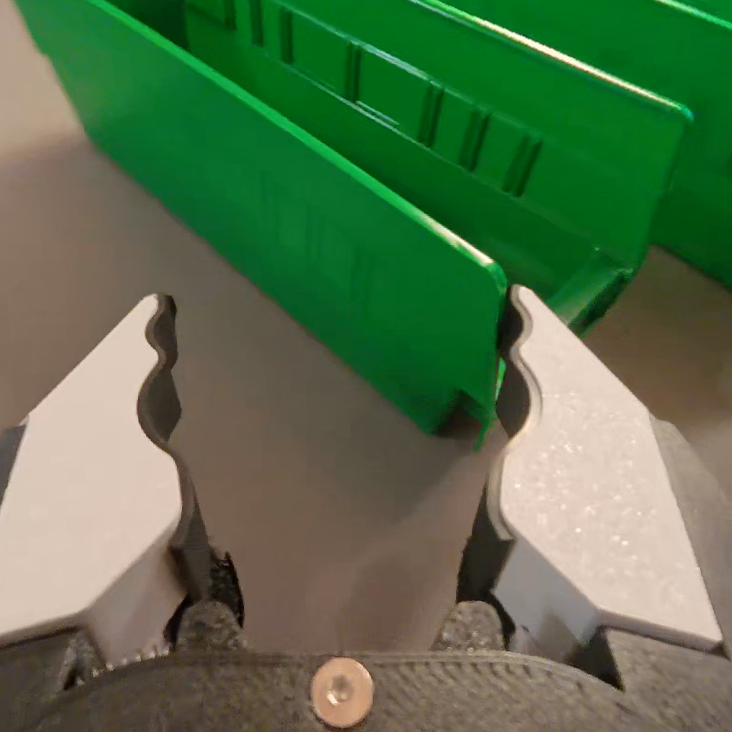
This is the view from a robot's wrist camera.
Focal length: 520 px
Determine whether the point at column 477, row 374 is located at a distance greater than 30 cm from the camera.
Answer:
No.
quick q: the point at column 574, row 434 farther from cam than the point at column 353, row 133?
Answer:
No.
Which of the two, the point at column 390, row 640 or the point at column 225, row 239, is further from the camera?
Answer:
The point at column 225, row 239.
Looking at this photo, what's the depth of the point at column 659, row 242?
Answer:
27.8 cm.
